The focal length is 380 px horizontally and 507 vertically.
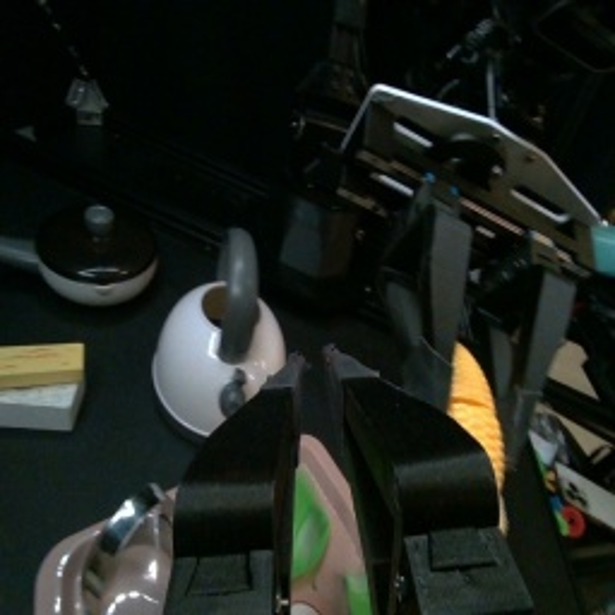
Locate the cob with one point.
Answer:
(472,397)

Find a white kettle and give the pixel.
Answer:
[217, 349]

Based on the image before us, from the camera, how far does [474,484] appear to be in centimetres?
7.1

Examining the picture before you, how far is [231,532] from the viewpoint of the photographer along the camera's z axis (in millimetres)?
69

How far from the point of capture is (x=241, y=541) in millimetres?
69

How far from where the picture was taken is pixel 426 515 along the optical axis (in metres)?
0.07

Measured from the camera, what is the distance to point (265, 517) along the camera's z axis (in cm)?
6.9

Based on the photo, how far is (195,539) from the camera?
0.07 metres

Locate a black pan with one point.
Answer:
(97, 251)

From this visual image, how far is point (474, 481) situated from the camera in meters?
0.07
